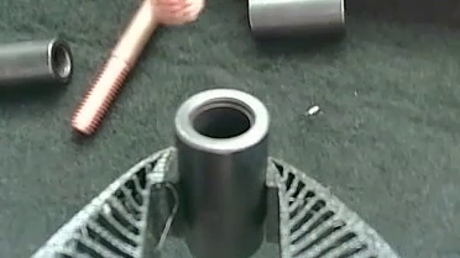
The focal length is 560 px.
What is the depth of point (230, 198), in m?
0.114
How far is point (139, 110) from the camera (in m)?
0.214
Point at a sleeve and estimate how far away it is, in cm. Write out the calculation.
Location: (220, 161)
Edges: (178, 177), (266, 177)
Apparent size = 266 - 178 = 88 px
Actual size ~ 1.8 cm
Distance from the camera = focal length * actual size / apparent size = 560 * 1.8 / 88 = 11.5 cm
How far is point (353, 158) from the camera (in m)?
0.188
